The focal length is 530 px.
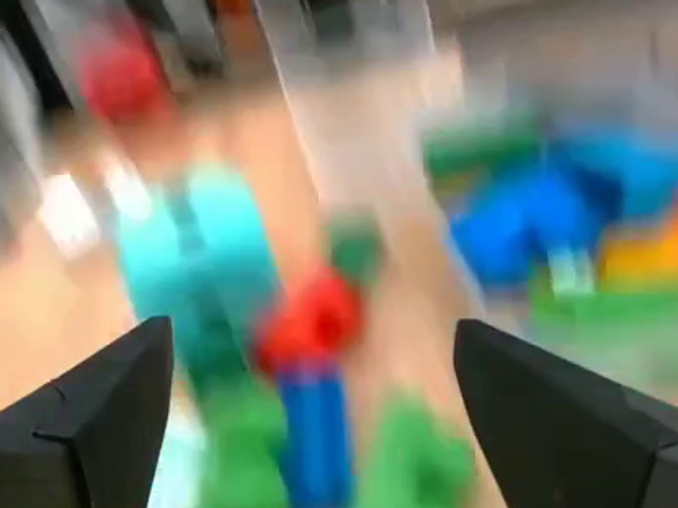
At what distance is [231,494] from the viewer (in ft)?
0.642

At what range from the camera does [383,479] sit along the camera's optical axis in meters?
0.197

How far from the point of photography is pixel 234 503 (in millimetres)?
193

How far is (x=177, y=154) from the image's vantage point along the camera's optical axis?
0.487 metres

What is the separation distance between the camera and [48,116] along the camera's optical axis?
605 mm

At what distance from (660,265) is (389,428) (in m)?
0.128

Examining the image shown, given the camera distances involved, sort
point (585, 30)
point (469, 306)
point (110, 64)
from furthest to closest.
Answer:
1. point (110, 64)
2. point (585, 30)
3. point (469, 306)

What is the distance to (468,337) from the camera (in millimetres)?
105

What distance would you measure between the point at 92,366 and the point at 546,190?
0.742ft

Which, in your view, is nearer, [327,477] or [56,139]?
[327,477]

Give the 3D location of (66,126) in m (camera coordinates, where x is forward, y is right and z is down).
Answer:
(0.591, -0.323, -0.152)

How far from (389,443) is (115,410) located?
0.507 feet

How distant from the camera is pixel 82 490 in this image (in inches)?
2.42

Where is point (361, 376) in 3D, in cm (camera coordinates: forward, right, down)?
(26.6, 1.0, 6.0)

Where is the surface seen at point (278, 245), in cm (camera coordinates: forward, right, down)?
(35.6, -4.2, -0.6)

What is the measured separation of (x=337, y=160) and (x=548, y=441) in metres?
0.361

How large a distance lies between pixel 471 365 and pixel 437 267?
21.9 centimetres

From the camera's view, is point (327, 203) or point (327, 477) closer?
point (327, 477)

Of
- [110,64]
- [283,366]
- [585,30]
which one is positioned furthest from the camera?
[110,64]

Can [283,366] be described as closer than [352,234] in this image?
Yes

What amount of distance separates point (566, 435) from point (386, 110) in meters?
0.426

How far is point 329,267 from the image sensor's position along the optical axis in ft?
1.060

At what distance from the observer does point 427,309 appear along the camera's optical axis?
29.3 centimetres
